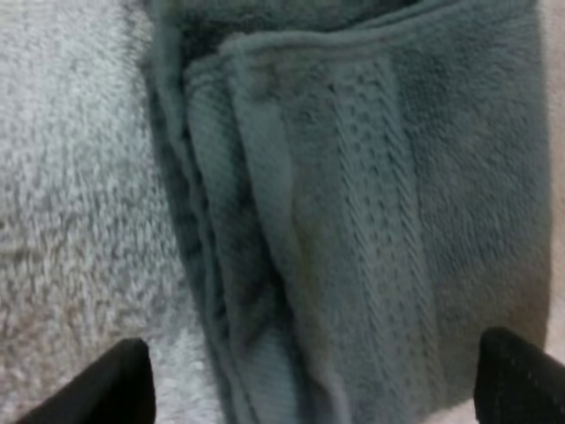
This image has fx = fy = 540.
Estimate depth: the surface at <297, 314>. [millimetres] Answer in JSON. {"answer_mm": 154}
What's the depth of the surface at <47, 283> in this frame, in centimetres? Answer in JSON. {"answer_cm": 12.9}
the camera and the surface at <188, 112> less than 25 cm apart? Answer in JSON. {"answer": true}
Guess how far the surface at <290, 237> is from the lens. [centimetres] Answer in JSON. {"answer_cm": 14.7}
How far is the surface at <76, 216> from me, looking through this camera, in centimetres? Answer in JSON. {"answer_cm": 13.2}
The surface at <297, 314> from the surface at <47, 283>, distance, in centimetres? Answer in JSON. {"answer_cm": 6.6}
